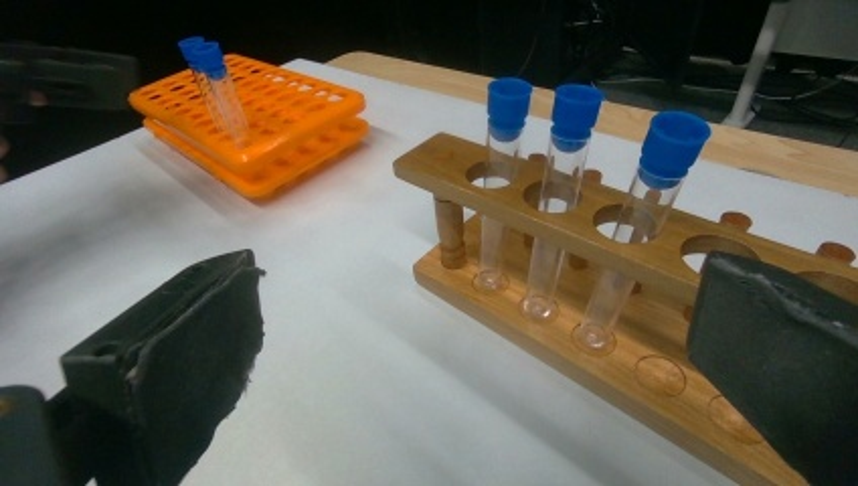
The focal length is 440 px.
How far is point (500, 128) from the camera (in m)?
0.166
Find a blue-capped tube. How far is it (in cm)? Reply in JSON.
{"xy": [676, 136], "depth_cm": 12.7}
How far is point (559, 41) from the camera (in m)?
1.485
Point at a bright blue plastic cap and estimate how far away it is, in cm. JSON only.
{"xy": [579, 98], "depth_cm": 14.7}
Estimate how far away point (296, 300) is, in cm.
26.7
